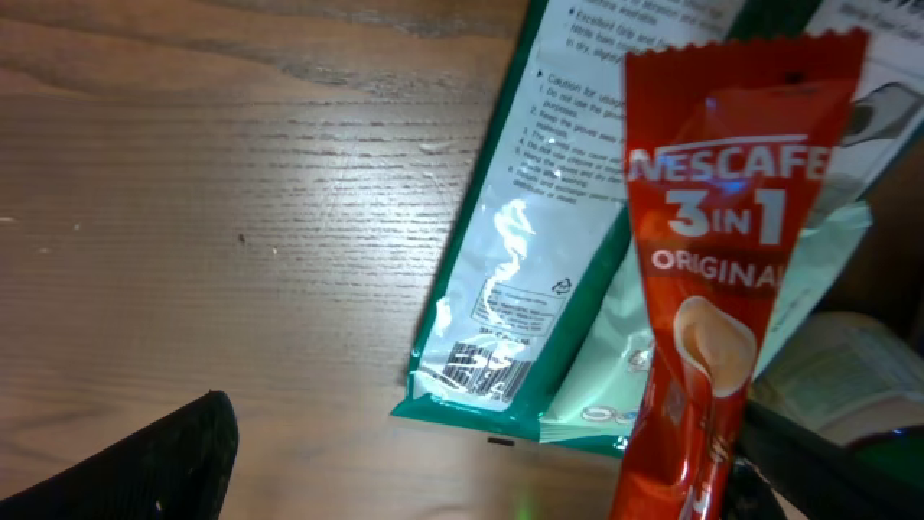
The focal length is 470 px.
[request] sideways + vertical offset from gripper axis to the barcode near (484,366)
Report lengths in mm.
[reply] right: 12, then down: 65
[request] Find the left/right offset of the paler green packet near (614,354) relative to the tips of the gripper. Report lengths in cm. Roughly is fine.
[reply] right: 6
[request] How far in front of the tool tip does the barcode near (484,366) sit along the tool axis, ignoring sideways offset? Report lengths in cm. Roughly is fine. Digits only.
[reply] 11
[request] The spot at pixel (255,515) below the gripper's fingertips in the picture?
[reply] yes
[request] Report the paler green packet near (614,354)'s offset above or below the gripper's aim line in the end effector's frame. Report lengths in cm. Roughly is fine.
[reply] down: 4
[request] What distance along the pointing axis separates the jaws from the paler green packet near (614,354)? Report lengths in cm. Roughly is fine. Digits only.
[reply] 7
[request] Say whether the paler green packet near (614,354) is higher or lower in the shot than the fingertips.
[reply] higher
